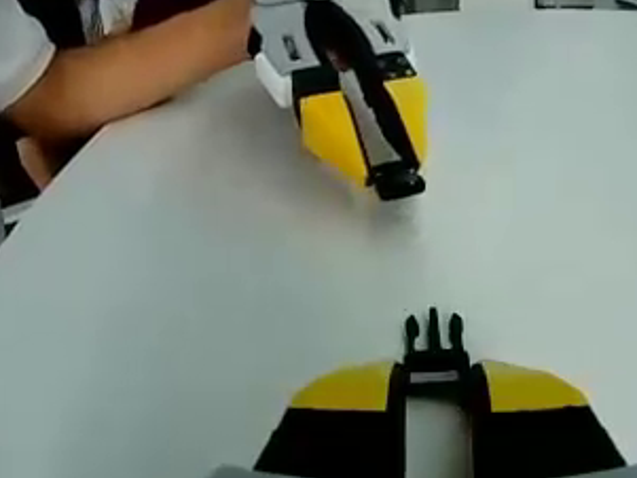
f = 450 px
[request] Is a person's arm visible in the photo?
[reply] Yes, at the upper left.
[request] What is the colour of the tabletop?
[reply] White or light grey.
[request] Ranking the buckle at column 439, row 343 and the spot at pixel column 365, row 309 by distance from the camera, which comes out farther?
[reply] the spot at pixel column 365, row 309
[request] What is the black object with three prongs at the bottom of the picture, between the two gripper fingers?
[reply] It is the pronged half of a plastic side-release buckle.
